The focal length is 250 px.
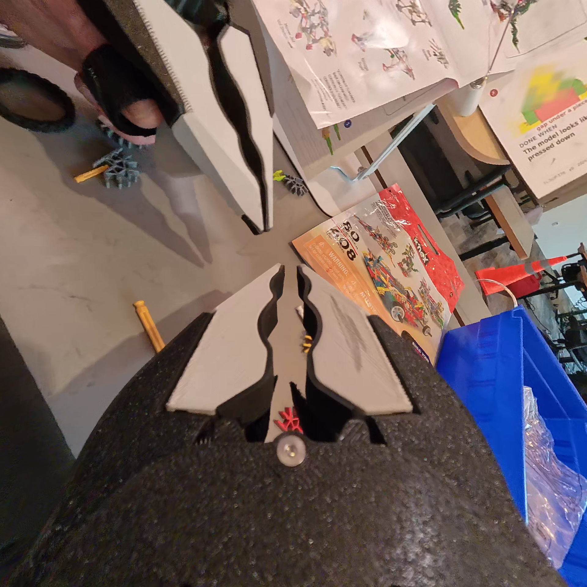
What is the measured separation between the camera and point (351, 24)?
17.5 cm

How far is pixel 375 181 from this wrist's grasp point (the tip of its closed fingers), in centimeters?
37.7

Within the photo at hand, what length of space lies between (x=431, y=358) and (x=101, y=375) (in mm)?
347

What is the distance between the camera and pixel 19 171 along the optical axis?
0.509 feet

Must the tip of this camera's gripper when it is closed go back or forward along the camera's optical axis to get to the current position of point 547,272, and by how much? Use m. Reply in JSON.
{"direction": "forward", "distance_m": 4.111}

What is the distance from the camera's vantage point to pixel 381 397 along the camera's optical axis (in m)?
0.07

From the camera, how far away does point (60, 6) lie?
105 mm

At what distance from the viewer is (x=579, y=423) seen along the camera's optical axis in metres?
0.36

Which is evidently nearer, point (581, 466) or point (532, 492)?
point (532, 492)

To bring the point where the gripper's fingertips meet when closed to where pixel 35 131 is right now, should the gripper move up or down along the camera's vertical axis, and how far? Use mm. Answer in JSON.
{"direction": "up", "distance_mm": 95}

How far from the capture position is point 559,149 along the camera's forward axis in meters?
0.22

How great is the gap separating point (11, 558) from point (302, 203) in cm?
32.5

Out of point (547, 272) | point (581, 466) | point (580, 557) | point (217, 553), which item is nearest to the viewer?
point (217, 553)

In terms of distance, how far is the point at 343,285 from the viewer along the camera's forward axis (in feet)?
0.90

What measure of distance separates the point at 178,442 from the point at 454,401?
2.75 inches

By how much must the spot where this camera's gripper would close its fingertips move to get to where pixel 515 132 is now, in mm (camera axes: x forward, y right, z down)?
(68, 198, -129)

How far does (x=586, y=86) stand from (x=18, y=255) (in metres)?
0.45

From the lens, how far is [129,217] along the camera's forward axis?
184 mm

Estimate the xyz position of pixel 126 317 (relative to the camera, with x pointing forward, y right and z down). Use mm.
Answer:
(162, -110, 16)

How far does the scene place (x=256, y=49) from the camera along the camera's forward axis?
13.9 cm

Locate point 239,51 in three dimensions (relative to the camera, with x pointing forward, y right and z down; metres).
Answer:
(0.130, -0.029, -0.127)

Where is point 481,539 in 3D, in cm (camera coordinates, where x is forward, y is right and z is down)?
(4.0, 3.1, 4.0)

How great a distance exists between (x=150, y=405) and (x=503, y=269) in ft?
11.25

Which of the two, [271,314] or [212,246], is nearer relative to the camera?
[271,314]

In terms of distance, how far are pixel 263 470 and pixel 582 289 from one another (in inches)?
176.33

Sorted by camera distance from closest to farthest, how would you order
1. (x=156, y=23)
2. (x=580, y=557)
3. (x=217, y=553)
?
(x=217, y=553) → (x=156, y=23) → (x=580, y=557)

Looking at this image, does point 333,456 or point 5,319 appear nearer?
point 333,456
